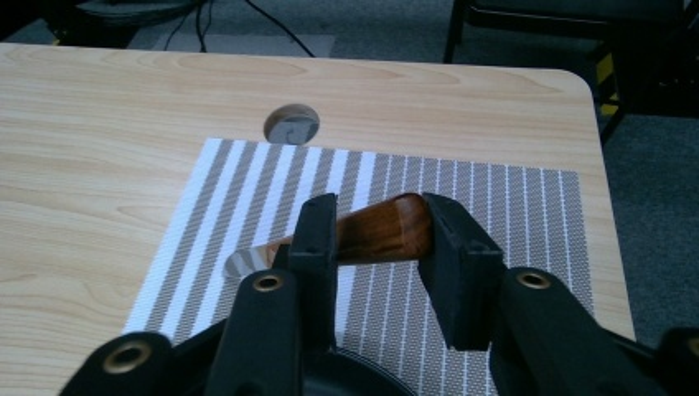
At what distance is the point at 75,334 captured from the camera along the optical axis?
0.802 feet

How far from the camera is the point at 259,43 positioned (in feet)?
4.377

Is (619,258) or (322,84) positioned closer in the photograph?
(619,258)

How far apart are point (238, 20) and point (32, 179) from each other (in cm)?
130.5

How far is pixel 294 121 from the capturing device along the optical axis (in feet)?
1.067

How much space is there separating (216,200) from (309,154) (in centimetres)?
8.2

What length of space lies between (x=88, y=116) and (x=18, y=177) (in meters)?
0.078

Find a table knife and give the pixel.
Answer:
(383,230)

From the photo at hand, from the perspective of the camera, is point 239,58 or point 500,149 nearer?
point 500,149

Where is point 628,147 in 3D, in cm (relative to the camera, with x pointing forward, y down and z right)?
(101.7, -14.7, 80.5)

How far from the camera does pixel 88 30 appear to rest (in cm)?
134.0

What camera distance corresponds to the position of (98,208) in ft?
0.955

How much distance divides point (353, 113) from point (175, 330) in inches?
8.53

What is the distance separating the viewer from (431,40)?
1.261 metres

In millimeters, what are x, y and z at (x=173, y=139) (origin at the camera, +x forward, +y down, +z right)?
(318, -53, -155)

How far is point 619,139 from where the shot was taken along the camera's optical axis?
1.031 m

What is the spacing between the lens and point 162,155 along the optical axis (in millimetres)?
311

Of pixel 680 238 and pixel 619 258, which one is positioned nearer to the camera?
pixel 619 258
